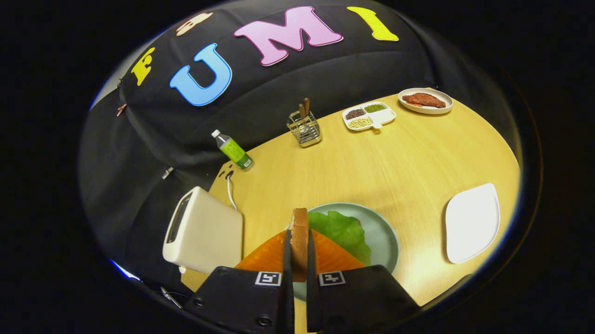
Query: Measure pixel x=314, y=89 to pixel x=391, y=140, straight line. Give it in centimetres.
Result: 39.2 cm
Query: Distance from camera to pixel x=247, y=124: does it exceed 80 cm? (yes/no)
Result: no
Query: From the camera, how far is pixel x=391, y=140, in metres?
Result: 0.317 m
